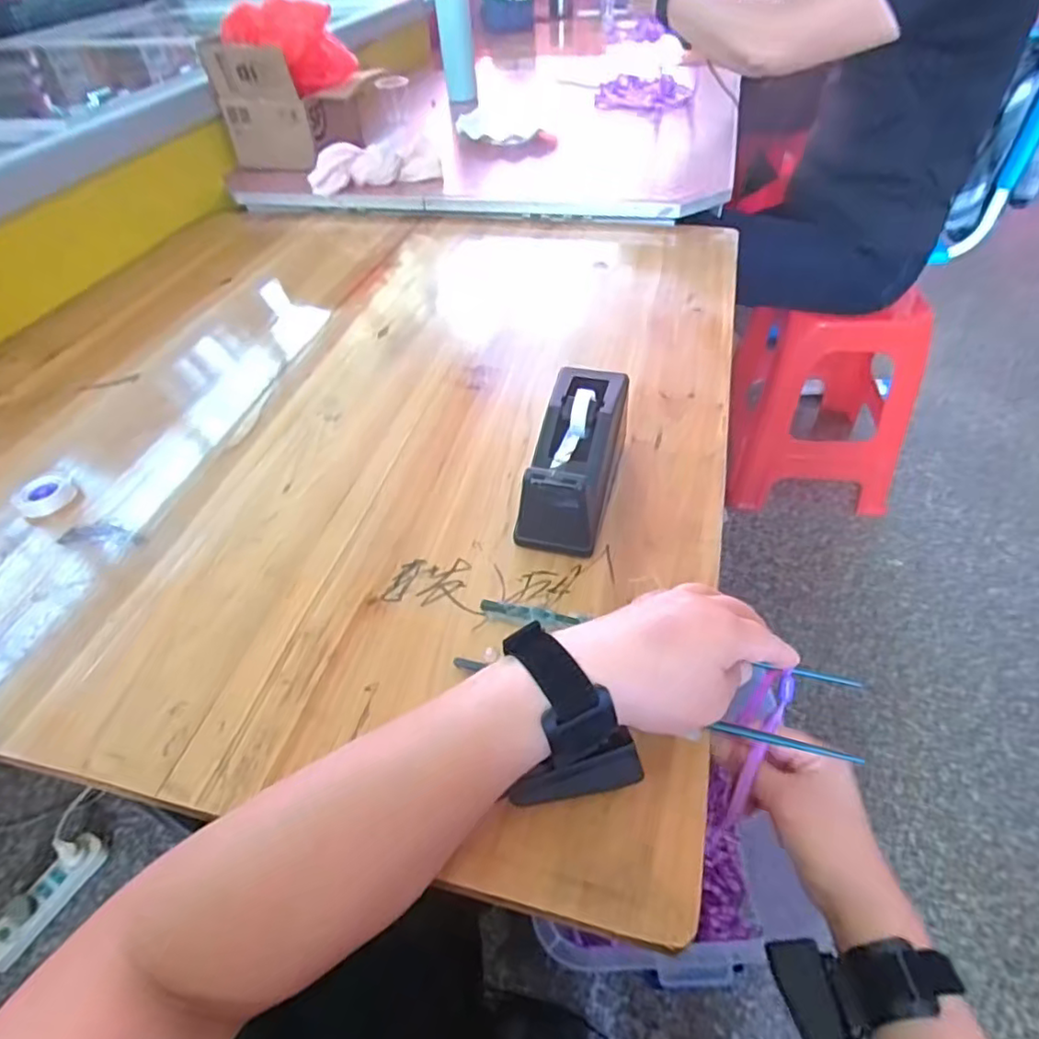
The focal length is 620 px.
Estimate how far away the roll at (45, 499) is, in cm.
54.0
